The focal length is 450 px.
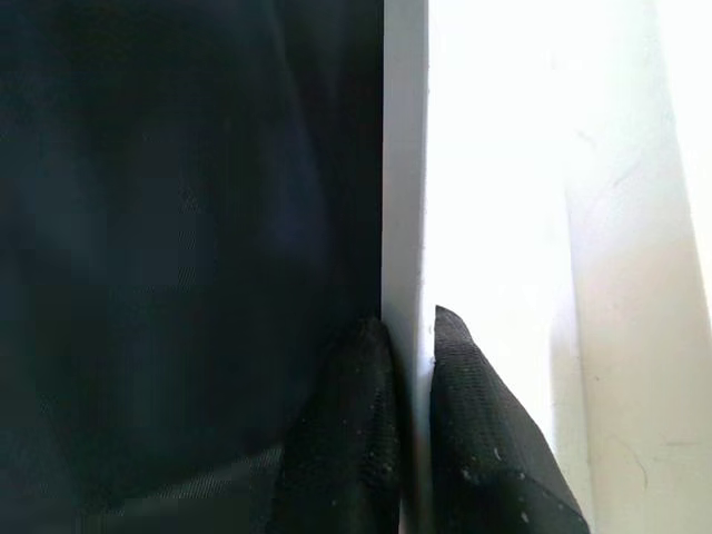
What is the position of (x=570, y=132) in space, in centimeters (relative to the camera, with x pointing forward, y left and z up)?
(19.5, -9.2, 5.5)

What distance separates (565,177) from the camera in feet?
0.63

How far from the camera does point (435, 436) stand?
68mm

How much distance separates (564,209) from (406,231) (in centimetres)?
13.7

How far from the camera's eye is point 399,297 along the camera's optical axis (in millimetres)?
79

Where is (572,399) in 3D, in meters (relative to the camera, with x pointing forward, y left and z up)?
(0.178, -0.085, -0.055)

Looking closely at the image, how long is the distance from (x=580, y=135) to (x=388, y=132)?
14.1 cm

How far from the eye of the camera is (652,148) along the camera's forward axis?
181 millimetres

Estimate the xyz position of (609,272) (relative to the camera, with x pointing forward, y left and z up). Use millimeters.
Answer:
(177, -99, -5)

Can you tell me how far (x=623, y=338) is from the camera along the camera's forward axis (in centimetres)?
16.9

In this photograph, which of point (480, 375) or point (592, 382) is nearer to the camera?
point (480, 375)

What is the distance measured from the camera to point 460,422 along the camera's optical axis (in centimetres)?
6.3

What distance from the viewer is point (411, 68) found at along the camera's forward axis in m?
0.08

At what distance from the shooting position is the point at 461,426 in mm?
63

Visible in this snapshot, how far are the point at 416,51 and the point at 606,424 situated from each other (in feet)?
0.53

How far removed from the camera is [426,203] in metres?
0.07

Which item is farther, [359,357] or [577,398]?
[577,398]

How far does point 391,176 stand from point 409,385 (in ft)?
0.13

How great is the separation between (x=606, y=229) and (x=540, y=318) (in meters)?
0.05
